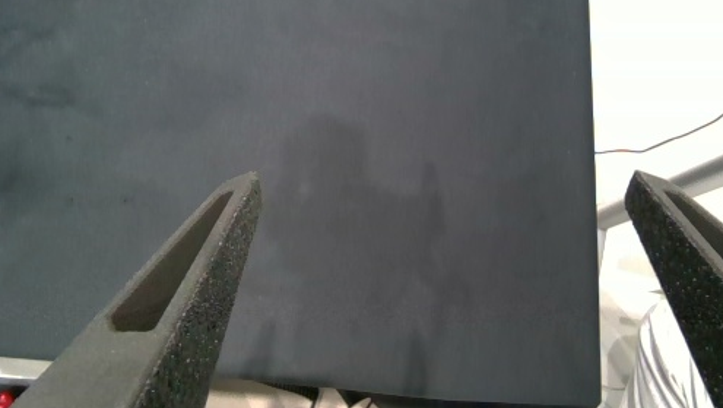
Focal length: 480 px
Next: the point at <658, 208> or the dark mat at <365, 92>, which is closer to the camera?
the point at <658, 208>
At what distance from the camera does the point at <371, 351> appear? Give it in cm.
about 33.4 cm
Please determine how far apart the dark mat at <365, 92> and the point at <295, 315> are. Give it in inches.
about 7.3 in
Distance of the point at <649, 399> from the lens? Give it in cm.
about 86.6 cm
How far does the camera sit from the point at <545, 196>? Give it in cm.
about 39.2 cm
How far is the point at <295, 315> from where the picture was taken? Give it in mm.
about 332 mm
